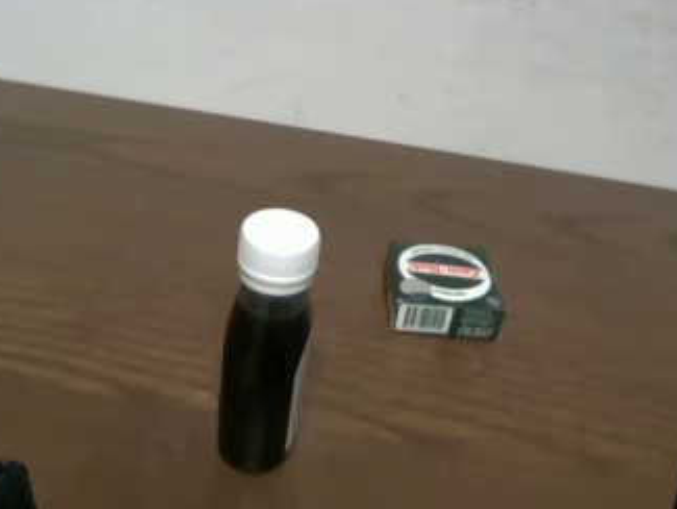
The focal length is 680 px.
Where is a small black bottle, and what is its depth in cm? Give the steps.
Pixel: (267, 336)
Opposite edges: (225, 334), (308, 346)
Apparent span = √((308 − 225)² + (346 − 334)²) = 84 px
Physical span ≈ 3.2 cm
Distance = focal length × physical span ÷ apparent span = 680 × 3.2 ÷ 84 = 25.9 cm
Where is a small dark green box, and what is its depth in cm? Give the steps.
Pixel: (444, 297)
Opposite edges: (386, 286), (500, 294)
Apparent span = √((500 − 386)² + (294 − 286)²) = 114 px
Physical span ≈ 6.6 cm
Distance = focal length × physical span ÷ apparent span = 680 × 6.6 ÷ 114 = 39.4 cm
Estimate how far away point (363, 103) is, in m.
0.59
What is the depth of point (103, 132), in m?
0.55
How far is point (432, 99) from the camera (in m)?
0.59
